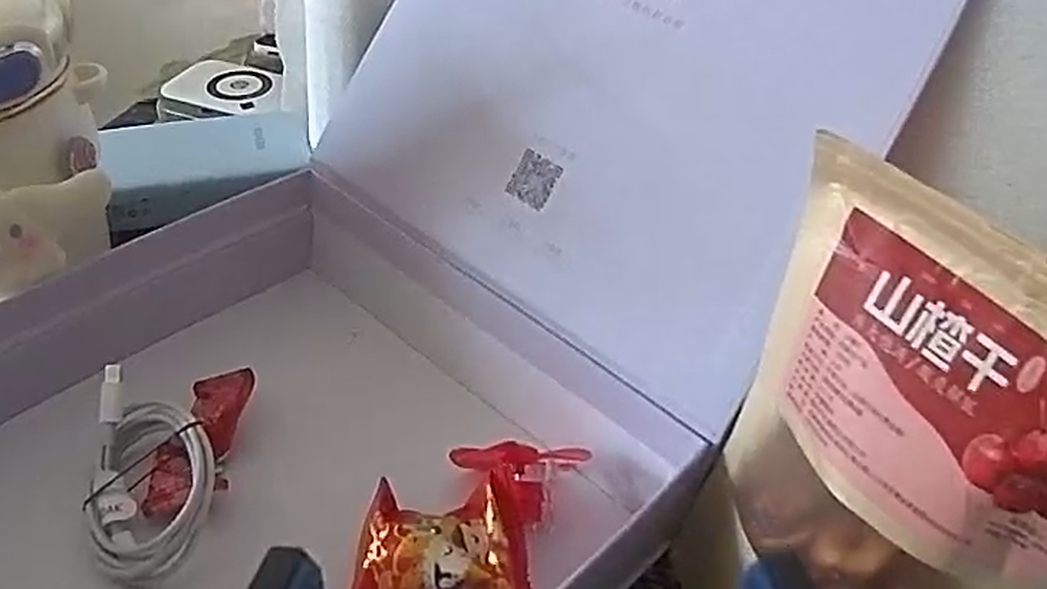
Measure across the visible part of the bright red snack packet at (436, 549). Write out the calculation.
Physical span ≈ 5.2 cm
Opposite edges: (358, 552), (525, 546)
Span in pixels = √((525 − 358)² + (552 − 546)²) = 167 px
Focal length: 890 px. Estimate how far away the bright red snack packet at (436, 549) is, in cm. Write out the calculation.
Depth = focal length × physical span / span in pixels = 890 × 5.2 / 167 = 27.7 cm
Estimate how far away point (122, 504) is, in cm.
27.7
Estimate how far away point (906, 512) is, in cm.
21.4
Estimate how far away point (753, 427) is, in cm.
26.9
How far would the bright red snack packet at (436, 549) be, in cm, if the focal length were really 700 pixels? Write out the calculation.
Depth = focal length × physical span / span in pixels = 700 × 5.2 / 167 = 21.8 cm
